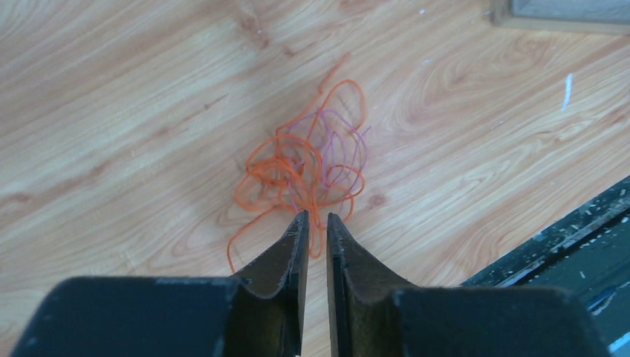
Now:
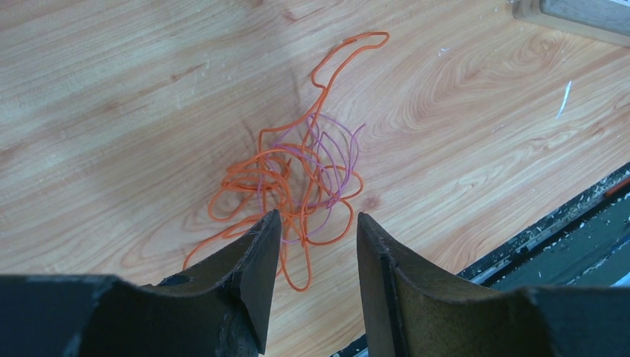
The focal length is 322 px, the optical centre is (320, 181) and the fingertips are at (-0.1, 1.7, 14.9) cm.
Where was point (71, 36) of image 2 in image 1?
[139, 85]
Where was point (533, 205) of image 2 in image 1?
[556, 198]
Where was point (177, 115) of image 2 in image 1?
[210, 133]
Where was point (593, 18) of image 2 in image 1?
[571, 14]
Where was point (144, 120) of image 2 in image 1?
[187, 139]
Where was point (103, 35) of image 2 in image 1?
[159, 82]
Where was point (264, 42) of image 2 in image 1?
[271, 73]
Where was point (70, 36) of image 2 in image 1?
[139, 86]
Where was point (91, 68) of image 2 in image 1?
[151, 105]
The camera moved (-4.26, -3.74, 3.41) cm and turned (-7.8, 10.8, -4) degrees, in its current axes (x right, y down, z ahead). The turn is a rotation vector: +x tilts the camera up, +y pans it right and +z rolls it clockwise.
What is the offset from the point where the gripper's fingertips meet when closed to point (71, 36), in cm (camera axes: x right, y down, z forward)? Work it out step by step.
In image 1: (139, 85)
Lens distortion: small
With the camera's turn undone = (139, 85) rotated by (7.8, -10.8, 4) degrees = (44, -1)
Shift in y = -1 - 36 = -37 px
Pixels from centre = -1 - 181 = -182 px
Depth = (focal length · move down - pixels from centre · move ahead) / shift = (322 · (-3.74) - (-182) · 3.41) / (-37) = (-1204.28 - (-620.62)) / (-37) = -583.66 / (-37) = 15.8 cm
Right of the camera ≈ -12.4 cm
Down from the camera ≈ -7.2 cm
Offset = (right, down, depth) - fingertips = (-12.4, -7.2, 15.8) - (-0.1, 1.7, 14.9) = (-12.3, -8.9, 0.9) cm
Would closing now pinch that exact spot? no
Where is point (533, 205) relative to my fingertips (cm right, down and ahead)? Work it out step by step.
In image 1: (556, 198)
Lens distortion: small
With the camera's turn undone = (556, 198) rotated by (7.8, -10.8, 4) degrees = (473, 167)
Shift in x = 473 - 533 = -60 px
Pixels from centre = 473 - 320 = 153 px
Depth = (focal length · move right - pixels from centre · move ahead) / shift = (322 · (-4.26) - 153 · 3.41) / (-60) = (-1371.72 - 521.73) / (-60) = -1893.45 / (-60) = 31.6 cm
Right of the camera ≈ 21.1 cm
Down from the camera ≈ 2.4 cm
Offset = (right, down, depth) - fingertips = (21.1, 2.4, 31.6) - (-0.1, 1.7, 14.9) = (21.2, 0.7, 16.7) cm
Would closing now pinch that exact spot? no
